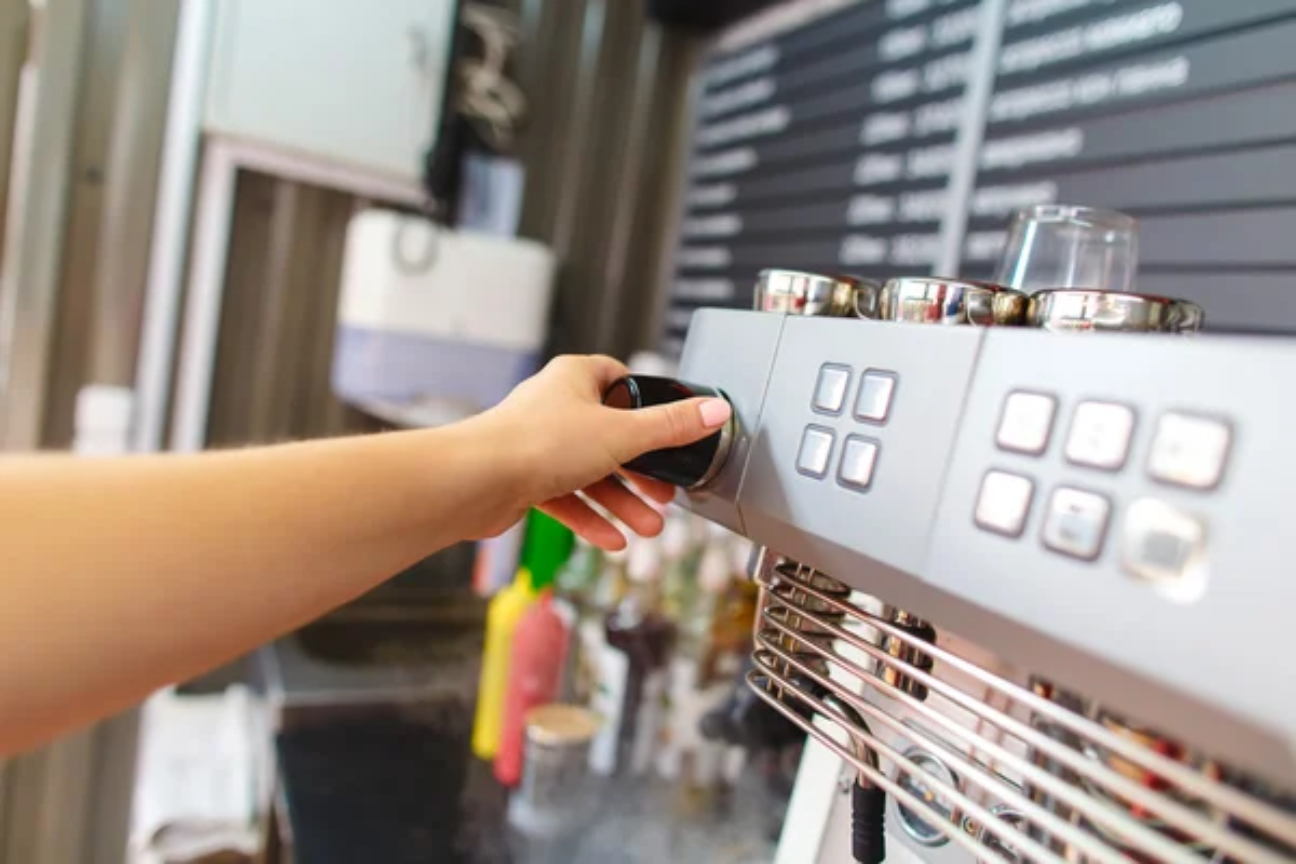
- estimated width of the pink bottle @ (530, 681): 0.060 metres
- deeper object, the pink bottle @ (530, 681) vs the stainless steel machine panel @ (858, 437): the pink bottle
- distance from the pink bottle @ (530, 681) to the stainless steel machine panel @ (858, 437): 0.761 metres
